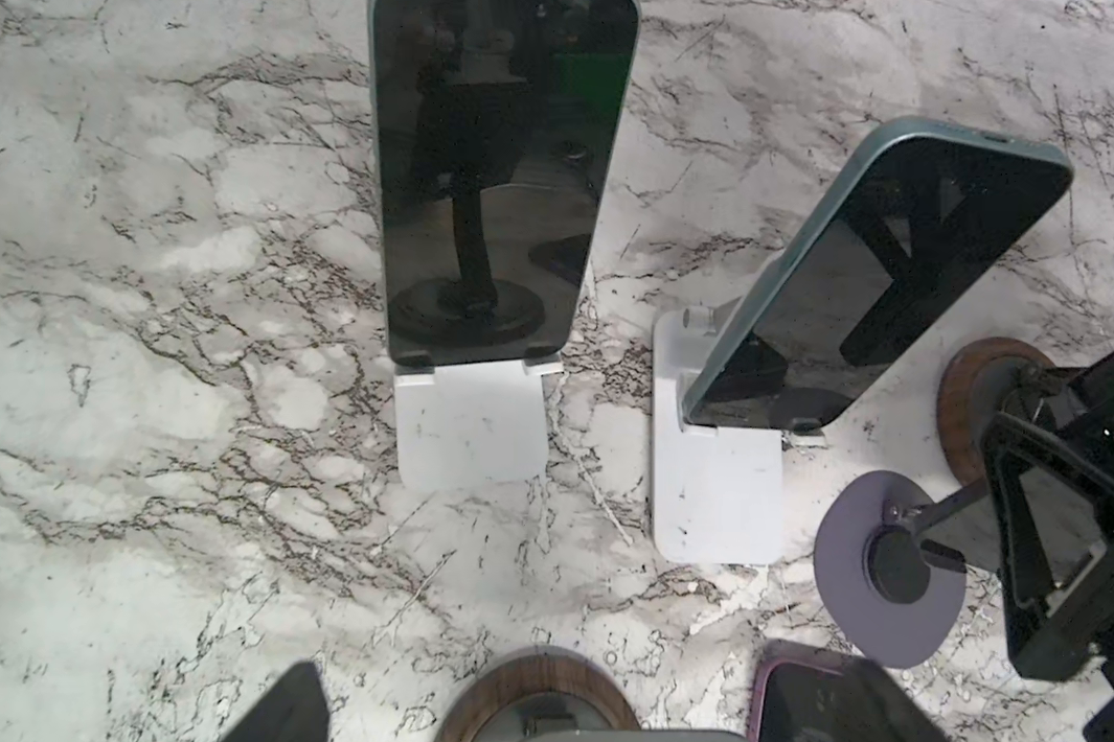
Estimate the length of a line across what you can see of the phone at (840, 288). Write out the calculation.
True size ≈ 14.4 cm
Opposite edges: (703, 425), (995, 135)
Size in the image = √((995 - 703)² + (425 - 135)²) = 412 px
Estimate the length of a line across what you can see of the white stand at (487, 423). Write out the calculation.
True size ≈ 6.4 cm
Opposite edges: (398, 431), (545, 419)
Size in the image = √((545 - 398)² + (431 - 419)²) = 147 px
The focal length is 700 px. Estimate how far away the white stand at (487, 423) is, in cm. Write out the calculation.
Distance from the camera = focal length × true size / size in the image = 700 × 6.4 / 147 = 30.5 cm
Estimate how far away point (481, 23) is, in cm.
17.6
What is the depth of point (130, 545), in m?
0.27
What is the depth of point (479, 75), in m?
0.19
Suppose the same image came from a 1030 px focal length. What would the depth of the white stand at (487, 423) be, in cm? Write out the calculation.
Distance from the camera = focal length × true size / size in the image = 1030 × 6.4 / 147 = 44.8 cm
